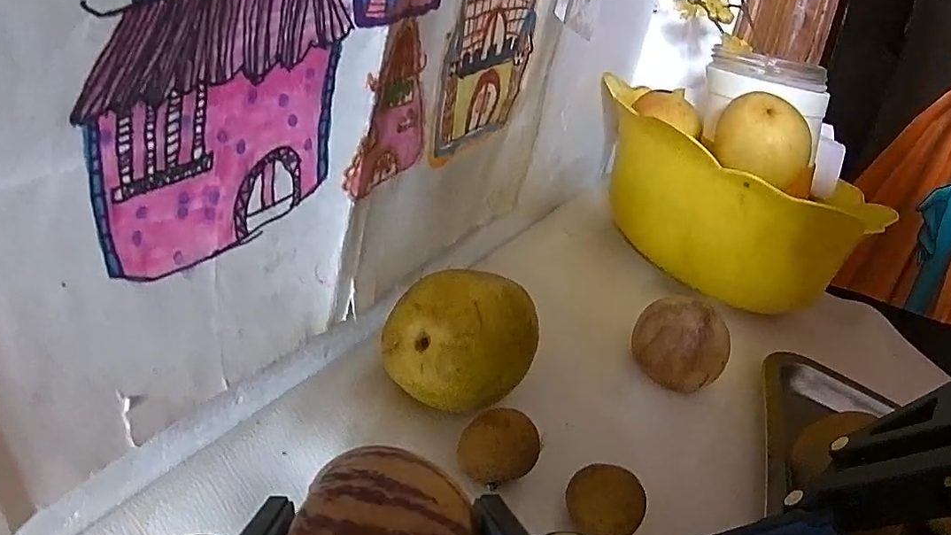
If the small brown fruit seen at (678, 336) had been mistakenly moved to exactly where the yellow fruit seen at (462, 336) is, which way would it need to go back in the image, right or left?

right

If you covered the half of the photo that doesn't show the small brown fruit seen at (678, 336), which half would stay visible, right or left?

right

